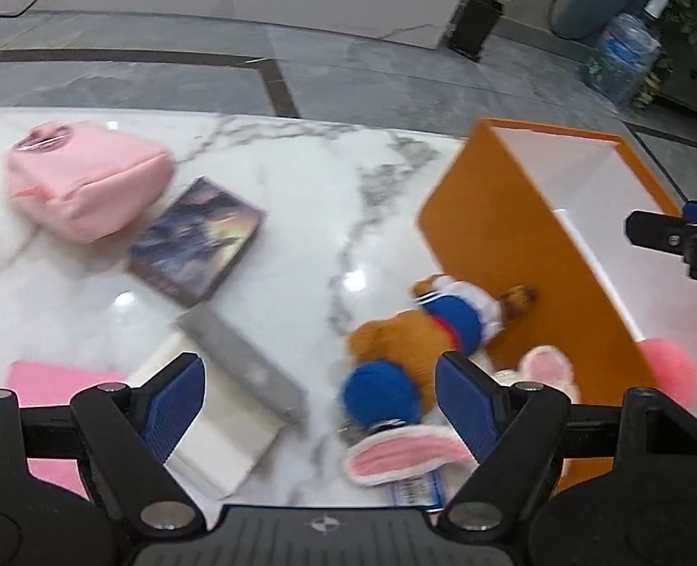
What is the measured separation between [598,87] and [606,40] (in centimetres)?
22.1

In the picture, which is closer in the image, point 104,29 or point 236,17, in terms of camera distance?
point 104,29

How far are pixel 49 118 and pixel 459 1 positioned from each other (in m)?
1.50

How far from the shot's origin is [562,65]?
2.10 metres

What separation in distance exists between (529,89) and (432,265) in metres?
1.63

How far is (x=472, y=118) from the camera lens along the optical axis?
144.7cm

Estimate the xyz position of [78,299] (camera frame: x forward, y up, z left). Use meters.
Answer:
(0.298, -0.013, 0.169)

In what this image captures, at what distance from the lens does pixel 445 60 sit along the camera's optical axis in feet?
5.39

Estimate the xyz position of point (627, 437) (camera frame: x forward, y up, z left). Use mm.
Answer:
(78, -27, -47)

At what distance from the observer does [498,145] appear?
355mm

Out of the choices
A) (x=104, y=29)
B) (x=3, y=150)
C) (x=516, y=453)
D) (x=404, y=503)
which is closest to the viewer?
(x=516, y=453)

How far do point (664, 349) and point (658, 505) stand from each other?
0.38 metres

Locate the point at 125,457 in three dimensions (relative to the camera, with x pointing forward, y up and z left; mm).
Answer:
(74, -28, 35)

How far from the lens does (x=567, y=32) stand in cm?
209.2

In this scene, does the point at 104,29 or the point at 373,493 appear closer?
the point at 373,493

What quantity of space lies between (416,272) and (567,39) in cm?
226.7

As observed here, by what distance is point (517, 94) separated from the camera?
5.552 feet

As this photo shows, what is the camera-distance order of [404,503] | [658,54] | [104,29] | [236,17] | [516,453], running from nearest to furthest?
[516,453] < [404,503] < [104,29] < [236,17] < [658,54]

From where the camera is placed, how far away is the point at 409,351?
0.29m

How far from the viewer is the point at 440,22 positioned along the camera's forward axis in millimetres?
1551

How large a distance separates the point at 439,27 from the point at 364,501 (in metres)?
1.63

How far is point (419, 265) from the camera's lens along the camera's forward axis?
0.42 meters

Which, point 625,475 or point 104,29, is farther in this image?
point 104,29
